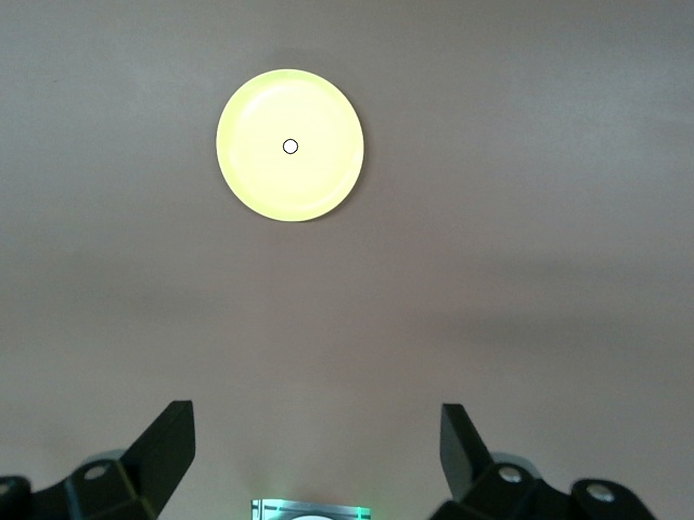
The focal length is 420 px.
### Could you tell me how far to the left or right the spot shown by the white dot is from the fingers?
left by 6.2 centimeters

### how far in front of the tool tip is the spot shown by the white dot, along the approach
39.8 centimeters

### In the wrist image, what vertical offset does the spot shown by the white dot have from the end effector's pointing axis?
up by 16.3 centimeters

